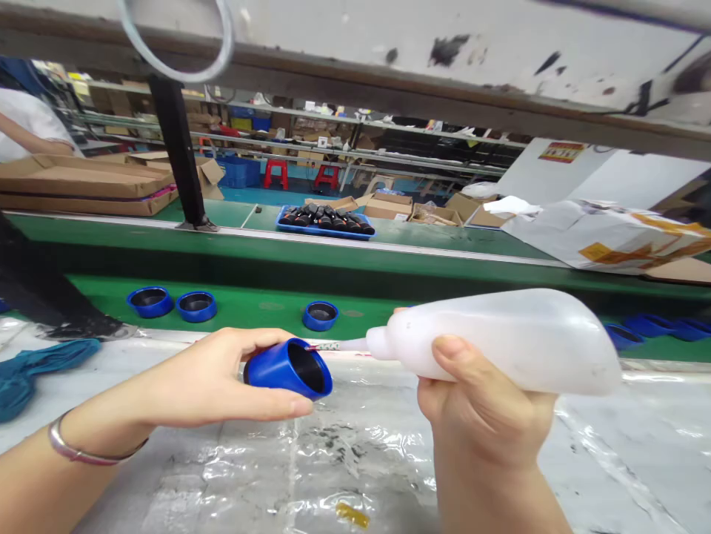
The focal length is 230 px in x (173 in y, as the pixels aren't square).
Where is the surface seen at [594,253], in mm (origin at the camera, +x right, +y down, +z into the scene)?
(760, -55, 940)

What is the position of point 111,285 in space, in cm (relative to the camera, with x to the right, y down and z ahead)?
(-48.6, 4.8, 37.8)

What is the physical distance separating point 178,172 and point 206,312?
16.81 inches

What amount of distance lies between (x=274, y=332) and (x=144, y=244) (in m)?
0.558

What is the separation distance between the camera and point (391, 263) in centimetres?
72.1

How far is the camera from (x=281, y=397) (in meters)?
0.135

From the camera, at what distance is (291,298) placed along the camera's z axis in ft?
1.502

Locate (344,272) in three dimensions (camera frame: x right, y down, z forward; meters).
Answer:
(-0.034, 0.019, 0.652)

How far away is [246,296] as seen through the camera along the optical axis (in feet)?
1.419

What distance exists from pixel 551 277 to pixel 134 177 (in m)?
1.454

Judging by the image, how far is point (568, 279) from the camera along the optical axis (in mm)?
917

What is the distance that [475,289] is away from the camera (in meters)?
0.820

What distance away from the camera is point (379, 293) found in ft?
2.247

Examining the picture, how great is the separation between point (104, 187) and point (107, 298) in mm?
469

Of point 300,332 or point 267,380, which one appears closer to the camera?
point 267,380

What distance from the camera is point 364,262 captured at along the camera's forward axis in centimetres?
69.5

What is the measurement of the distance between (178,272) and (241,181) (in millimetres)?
3336

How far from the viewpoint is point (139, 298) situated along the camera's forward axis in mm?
332

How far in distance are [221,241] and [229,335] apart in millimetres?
546
